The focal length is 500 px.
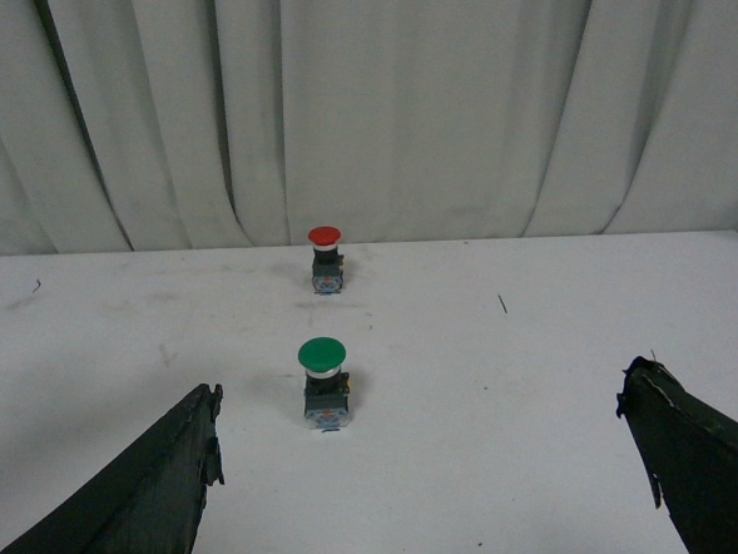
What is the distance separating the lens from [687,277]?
2.062ft

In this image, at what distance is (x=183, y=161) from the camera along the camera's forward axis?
613 mm

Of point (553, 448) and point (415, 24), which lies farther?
point (415, 24)

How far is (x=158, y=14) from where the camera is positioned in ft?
1.68

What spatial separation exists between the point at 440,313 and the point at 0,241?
626 millimetres

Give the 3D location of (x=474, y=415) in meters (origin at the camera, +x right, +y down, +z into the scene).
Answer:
(0.093, 0.122, 0.441)

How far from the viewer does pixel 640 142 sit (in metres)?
0.63

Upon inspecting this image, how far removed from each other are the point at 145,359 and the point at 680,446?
52.1 cm

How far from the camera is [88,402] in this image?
18.19 inches

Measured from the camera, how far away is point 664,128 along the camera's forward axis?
24.02 inches

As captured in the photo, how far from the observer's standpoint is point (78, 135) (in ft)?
1.98

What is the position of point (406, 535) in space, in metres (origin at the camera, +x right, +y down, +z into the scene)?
(0.026, 0.180, 0.347)

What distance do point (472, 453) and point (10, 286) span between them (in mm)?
615

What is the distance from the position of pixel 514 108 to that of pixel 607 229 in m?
0.25

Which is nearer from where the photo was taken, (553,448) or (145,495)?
(145,495)

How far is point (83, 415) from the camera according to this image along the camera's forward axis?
17.65 inches

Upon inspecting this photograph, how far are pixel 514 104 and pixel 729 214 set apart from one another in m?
0.38

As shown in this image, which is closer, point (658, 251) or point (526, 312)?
point (526, 312)

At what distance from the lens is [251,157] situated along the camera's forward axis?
61.8 cm

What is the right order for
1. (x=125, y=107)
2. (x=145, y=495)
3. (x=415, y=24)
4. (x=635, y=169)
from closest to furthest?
(x=145, y=495)
(x=415, y=24)
(x=125, y=107)
(x=635, y=169)

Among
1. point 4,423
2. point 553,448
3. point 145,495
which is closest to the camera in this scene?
point 145,495

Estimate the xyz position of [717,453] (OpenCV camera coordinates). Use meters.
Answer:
(0.053, 0.027, 0.076)

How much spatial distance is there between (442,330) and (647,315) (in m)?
0.23
